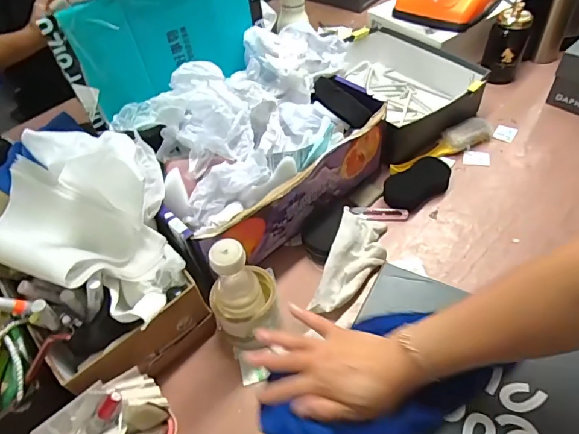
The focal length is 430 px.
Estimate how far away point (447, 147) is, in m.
0.788
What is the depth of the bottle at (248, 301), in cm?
55.0
